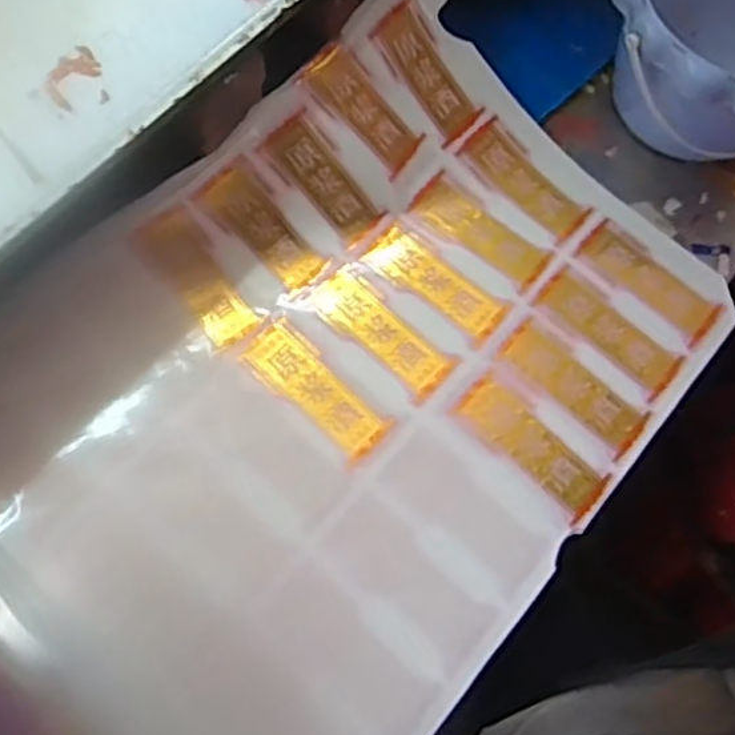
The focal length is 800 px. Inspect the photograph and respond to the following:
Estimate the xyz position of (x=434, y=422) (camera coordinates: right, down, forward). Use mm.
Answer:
(39, 29, 472)

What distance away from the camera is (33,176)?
366mm

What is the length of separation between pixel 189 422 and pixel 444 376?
0.487ft

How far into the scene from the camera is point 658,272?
1.668 ft

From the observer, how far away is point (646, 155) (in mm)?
538

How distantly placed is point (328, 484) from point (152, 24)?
26.3 cm

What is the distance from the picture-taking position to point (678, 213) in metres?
0.522

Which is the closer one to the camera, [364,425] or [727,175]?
[364,425]

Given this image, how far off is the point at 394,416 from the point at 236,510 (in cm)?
10.2

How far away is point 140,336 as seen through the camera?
1.549 ft

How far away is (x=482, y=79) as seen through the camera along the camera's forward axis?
0.506 m

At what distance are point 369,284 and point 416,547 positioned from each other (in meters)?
0.156

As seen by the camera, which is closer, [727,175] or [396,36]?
[396,36]

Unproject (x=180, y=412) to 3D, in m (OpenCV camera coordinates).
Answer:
(-0.106, 0.022, 0.465)

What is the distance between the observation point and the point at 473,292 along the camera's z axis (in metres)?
0.495

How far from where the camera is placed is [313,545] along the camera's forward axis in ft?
1.477

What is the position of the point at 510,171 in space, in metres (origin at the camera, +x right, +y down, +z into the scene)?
(0.096, -0.133, 0.522)

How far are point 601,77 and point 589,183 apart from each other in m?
0.090

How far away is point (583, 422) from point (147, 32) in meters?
0.324

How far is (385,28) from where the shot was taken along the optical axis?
0.462m

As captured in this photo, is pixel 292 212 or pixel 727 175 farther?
pixel 727 175
